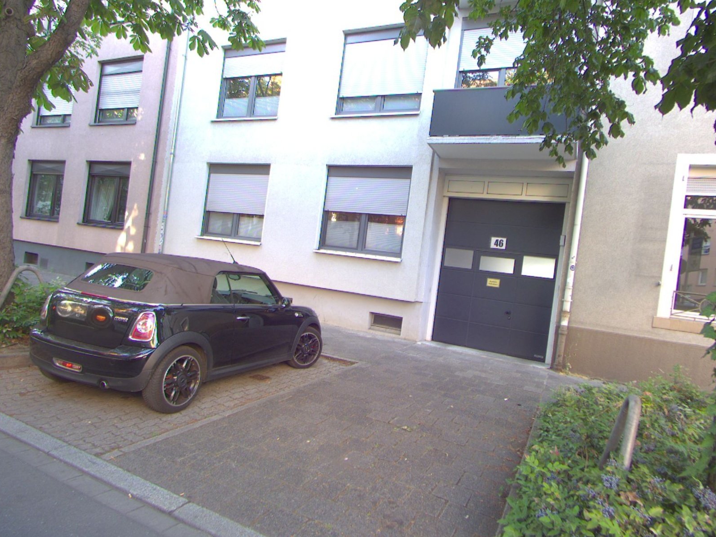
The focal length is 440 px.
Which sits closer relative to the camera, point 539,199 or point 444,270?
point 539,199

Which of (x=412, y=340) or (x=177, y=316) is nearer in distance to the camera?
(x=177, y=316)

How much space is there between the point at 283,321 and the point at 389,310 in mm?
3997

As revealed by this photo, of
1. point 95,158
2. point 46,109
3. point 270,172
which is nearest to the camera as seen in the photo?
point 46,109

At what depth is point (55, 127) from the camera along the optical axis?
49.7 ft

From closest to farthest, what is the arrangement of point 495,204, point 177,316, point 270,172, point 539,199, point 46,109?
1. point 177,316
2. point 46,109
3. point 539,199
4. point 495,204
5. point 270,172

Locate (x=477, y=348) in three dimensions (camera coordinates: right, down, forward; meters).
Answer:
(2.50, 1.61, 9.10)

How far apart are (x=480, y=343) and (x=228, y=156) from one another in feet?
25.2

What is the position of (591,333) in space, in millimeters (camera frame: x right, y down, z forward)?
(4092, 1087, 7544)

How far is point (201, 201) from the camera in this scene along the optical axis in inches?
470

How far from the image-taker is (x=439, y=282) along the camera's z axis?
30.8ft

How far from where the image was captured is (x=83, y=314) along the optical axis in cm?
418

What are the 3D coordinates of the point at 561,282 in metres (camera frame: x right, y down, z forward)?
(3.92, 0.26, 8.33)

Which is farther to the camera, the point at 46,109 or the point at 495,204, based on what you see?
the point at 495,204

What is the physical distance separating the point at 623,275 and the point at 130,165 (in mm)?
12881

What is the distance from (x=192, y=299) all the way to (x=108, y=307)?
724 millimetres

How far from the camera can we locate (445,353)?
829 cm

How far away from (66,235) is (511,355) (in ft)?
45.5

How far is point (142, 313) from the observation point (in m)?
4.00

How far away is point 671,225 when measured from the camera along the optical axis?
7151mm

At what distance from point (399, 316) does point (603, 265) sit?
3.96 meters

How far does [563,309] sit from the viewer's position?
779cm

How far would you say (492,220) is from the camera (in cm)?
913
